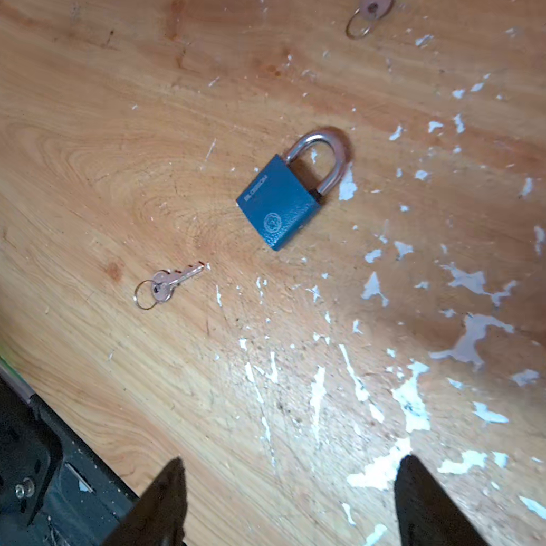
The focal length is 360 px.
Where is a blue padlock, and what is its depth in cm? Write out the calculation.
Position in the image: (275, 200)
Edges: (253, 226), (341, 138)
Size in pixels = sqrt((341 - 253)^2 + (226 - 138)^2) = 124 px
Physical size ≈ 6.4 cm
Depth = focal length * physical size / size in pixels = 360 * 6.4 / 124 = 18.6 cm
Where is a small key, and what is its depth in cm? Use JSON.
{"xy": [166, 279], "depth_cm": 23.4}
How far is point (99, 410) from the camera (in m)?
0.256
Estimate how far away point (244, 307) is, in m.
0.213
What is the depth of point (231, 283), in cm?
21.7
